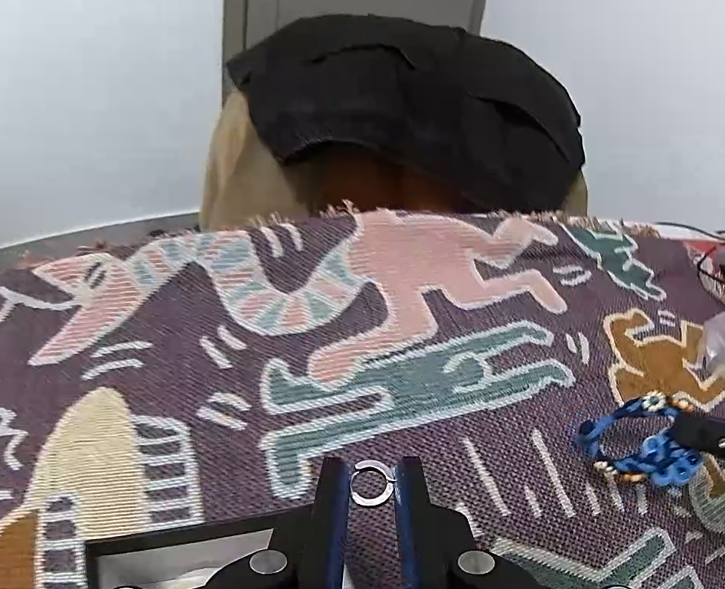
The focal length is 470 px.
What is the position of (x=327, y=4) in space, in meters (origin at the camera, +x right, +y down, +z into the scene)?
(-0.114, -0.942, 1.318)

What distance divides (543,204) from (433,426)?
16.04 inches

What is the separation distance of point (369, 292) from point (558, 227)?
0.737 ft

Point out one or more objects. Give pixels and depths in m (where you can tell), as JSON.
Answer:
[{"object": "purple woven cloth", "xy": [211, 368], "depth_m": 0.289}, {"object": "small silver ring", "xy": [360, 483]}, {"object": "open black jewelry box", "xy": [181, 544], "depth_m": 0.155}, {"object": "dark garment", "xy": [410, 100], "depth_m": 0.553}]

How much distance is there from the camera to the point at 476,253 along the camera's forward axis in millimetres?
412

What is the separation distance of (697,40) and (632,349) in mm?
887

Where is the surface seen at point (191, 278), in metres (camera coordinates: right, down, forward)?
(-0.130, -0.014, 0.345)

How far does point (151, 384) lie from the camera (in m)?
0.274

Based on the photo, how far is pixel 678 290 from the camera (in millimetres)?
438

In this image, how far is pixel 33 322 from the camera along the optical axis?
293 mm

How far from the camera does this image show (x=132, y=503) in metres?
0.210

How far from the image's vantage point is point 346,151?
0.561m

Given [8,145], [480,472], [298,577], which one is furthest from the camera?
[8,145]

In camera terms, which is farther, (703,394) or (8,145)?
(8,145)

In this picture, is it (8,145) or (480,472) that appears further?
(8,145)

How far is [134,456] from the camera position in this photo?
0.232m

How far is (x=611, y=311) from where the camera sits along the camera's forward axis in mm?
385

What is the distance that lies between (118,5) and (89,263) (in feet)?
4.138
